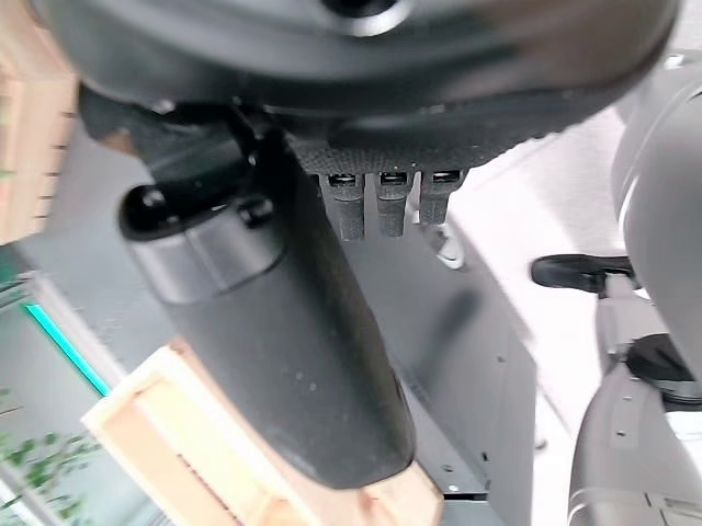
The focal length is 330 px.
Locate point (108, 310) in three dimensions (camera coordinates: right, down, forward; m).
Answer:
(-0.419, 0.068, 0.577)

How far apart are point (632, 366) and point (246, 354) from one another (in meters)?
0.454

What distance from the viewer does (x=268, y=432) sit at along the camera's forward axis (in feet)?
0.241

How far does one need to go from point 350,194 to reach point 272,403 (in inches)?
3.90

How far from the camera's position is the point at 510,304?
27.10 inches

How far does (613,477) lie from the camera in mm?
270

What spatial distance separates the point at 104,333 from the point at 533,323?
848mm

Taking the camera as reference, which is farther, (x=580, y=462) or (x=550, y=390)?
(x=550, y=390)

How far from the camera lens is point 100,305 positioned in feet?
1.912

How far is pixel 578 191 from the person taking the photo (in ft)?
1.854

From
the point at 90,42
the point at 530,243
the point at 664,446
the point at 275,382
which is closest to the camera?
the point at 90,42

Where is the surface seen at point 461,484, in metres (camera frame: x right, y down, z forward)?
(0.137, 0.260, 0.400)

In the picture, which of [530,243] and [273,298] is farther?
[530,243]

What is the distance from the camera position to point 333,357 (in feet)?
0.220

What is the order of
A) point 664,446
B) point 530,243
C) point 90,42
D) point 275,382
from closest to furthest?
point 90,42 → point 275,382 → point 664,446 → point 530,243

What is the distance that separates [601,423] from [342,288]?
1.255 ft

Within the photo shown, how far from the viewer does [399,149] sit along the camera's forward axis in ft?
0.212

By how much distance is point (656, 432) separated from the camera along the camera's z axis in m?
0.294

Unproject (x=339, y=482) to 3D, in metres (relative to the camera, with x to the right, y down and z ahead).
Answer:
(-0.002, 0.055, 0.086)

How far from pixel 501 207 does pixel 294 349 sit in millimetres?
652

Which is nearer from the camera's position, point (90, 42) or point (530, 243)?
point (90, 42)

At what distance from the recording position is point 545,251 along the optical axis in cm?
62.3

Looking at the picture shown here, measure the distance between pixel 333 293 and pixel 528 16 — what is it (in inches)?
1.95
